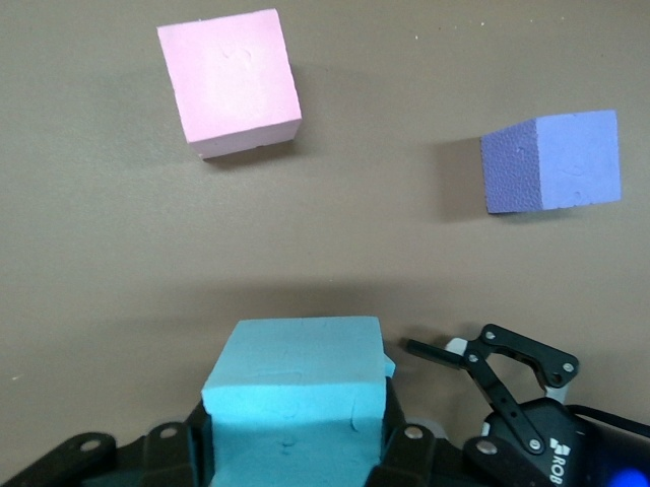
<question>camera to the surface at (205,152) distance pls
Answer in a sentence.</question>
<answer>The surface at (205,152) sits 0.238 meters from the camera.</answer>
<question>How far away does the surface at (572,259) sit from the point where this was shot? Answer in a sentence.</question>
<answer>The surface at (572,259) appears at a camera distance of 0.316 meters.</answer>
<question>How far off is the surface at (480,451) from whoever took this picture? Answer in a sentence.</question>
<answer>Along the camera's viewing axis, the surface at (480,451) is 0.104 meters out.</answer>
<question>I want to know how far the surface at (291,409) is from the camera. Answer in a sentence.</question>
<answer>The distance from the camera to the surface at (291,409) is 0.123 meters.</answer>
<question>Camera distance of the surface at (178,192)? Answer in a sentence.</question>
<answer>In camera coordinates, the surface at (178,192) has a depth of 0.256 meters.</answer>
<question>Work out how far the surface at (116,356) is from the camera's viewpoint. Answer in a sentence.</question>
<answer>From the lens, the surface at (116,356) is about 0.256 meters away.</answer>
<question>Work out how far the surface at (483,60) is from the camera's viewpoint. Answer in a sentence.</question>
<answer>From where the picture was taken, the surface at (483,60) is about 0.289 meters away.</answer>
